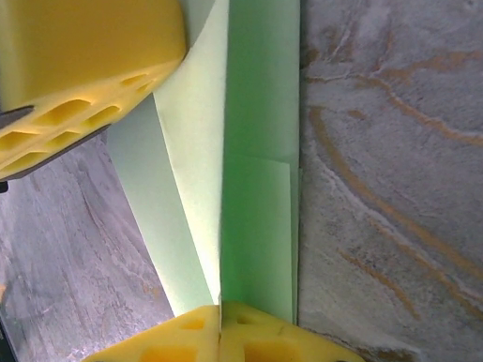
- How far are the pincers' tips from the paper located at (257, 127)?
- 50 millimeters
